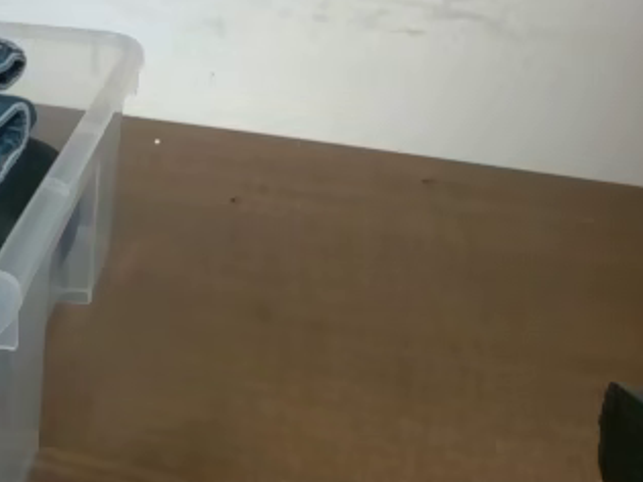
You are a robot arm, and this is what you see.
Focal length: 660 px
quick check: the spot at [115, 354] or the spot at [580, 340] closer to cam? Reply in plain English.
The spot at [115, 354] is in front.
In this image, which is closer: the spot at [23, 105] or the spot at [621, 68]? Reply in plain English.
That would be the spot at [23, 105].
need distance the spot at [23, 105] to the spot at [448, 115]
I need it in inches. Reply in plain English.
They're about 16.0 inches apart.
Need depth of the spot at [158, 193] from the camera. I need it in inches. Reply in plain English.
19.8 inches from the camera.
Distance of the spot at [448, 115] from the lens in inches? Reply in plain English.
The camera is 24.4 inches from the spot at [448, 115].
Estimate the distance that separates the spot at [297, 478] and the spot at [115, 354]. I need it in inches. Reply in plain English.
Roughly 4.6 inches in a straight line.
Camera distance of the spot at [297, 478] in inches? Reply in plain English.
Close to 12.1 inches.
